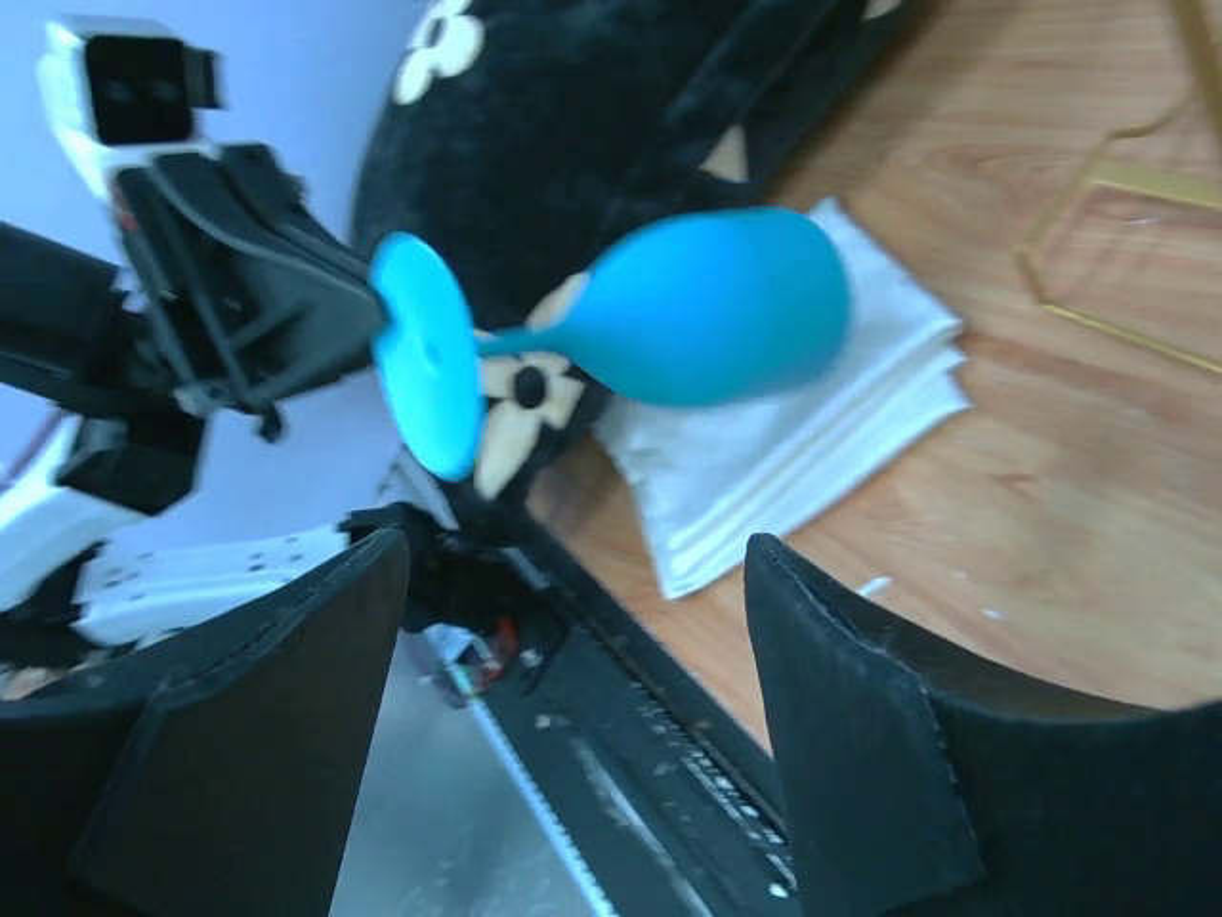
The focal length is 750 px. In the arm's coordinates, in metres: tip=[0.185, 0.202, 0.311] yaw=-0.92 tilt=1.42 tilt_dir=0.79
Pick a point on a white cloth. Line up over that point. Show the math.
White cloth: pixel (718, 476)
Going straight down, the gripper lands at: (1034, 721)
Offset right in the image ≈ -0.151 m
Offset up in the image ≈ 0.172 m
Image right, in the arm's axes = (cos(yaw), sin(yaw)) = (cos(-0.92), sin(-0.92)) = (0.606, -0.796)
Image up, in the arm's axes = (-sin(yaw), cos(yaw)) = (0.796, 0.606)
Move = offset right · image right + offset up · image up = -0.151 · (0.606, -0.796) + 0.172 · (0.796, 0.606) = (0.045, 0.224) m
Target = tip + move = (0.185, 0.202) + (0.045, 0.224) = (0.230, 0.426) m
Length of the move = √(0.045² + 0.224²) = 0.228 m
Lined up to begin with (within 0.02 m)? 0.228 ≥ 0.02, so no
